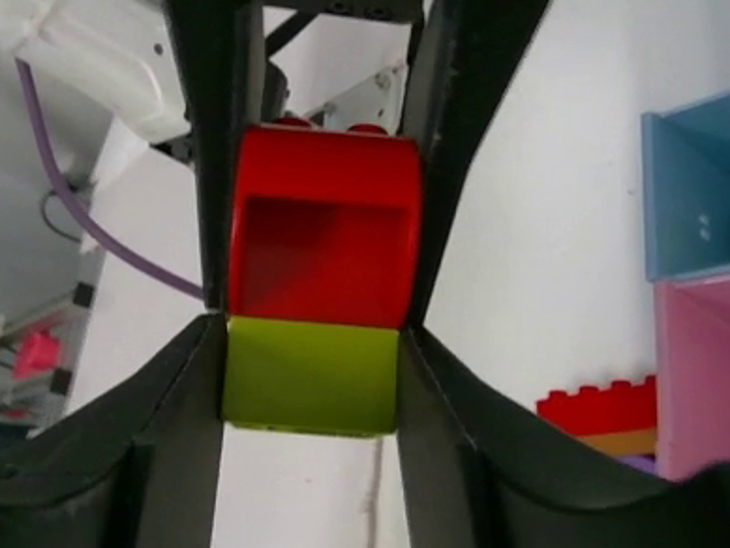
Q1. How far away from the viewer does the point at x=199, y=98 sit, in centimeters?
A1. The point at x=199, y=98 sits about 13.0 cm away.

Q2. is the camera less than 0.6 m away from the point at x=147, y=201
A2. no

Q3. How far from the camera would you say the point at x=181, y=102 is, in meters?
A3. 0.421 m.

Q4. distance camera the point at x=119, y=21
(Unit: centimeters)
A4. Around 39.5 cm.

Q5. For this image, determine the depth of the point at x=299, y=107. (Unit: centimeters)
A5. 66.9 cm.

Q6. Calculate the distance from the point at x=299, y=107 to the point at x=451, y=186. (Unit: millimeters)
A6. roughly 553 mm

